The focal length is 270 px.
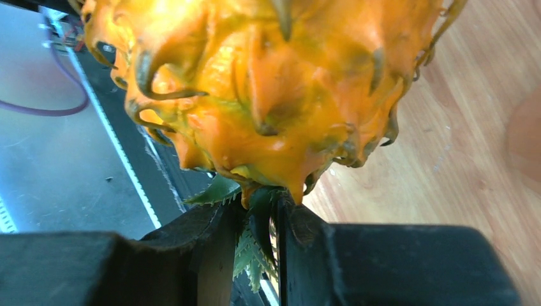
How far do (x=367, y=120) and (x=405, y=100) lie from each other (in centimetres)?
21.4

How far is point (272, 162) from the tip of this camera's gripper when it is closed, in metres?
0.07

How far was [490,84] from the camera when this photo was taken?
24.4 centimetres

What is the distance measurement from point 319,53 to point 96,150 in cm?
45.4

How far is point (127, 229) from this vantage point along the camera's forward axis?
0.43 meters

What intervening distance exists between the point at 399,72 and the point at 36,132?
58.8 centimetres

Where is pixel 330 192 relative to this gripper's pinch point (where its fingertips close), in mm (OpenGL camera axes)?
(77, -28, -162)

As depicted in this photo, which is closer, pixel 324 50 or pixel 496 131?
pixel 324 50

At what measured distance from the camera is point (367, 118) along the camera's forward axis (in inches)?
3.41

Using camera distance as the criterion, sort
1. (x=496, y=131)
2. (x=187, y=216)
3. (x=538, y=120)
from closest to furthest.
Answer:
(x=187, y=216) → (x=538, y=120) → (x=496, y=131)

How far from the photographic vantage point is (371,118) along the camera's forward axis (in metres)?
0.09

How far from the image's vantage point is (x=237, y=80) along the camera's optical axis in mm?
73

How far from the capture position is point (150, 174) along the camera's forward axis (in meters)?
0.40

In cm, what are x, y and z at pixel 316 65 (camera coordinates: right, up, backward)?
(1.3, 2.3, -7.3)

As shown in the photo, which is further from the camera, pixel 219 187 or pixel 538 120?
pixel 538 120

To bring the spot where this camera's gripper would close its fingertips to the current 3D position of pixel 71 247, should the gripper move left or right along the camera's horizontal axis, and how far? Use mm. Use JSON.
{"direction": "left", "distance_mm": 18}

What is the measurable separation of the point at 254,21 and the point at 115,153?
0.41 m

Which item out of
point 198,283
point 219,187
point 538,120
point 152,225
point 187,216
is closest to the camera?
point 198,283

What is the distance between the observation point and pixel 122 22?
0.258 feet

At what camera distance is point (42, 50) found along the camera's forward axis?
0.43 meters

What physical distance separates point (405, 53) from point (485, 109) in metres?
0.23

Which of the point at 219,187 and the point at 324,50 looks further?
the point at 219,187

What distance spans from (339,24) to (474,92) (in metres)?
0.25

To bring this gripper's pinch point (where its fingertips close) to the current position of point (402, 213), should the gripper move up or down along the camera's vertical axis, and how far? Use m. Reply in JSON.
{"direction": "down", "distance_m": 0.048}

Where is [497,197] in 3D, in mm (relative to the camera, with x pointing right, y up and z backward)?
(217, -43, -256)

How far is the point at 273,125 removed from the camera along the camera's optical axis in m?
0.08

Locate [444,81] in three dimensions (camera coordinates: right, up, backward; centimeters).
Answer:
(16.7, 6.6, -25.6)
